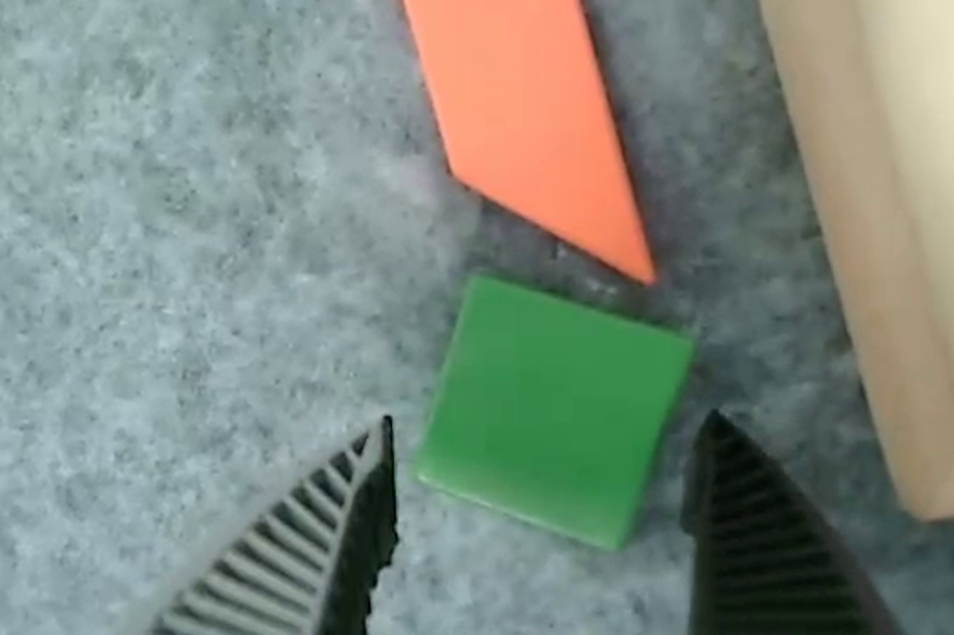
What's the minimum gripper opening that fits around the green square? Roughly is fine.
3 centimeters
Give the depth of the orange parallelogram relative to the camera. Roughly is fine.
12 centimeters
